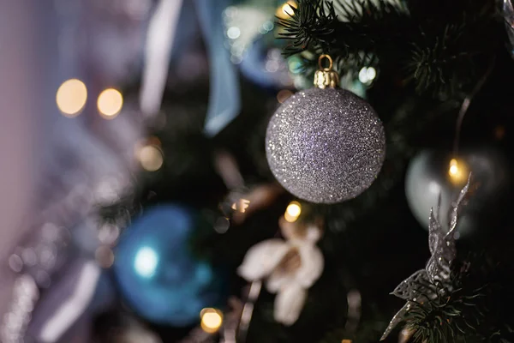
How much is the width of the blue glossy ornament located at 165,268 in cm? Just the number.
8.3

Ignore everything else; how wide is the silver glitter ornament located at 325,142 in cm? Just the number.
5.8

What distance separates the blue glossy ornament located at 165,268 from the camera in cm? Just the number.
47.5

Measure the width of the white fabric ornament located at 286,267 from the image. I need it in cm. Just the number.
6.0

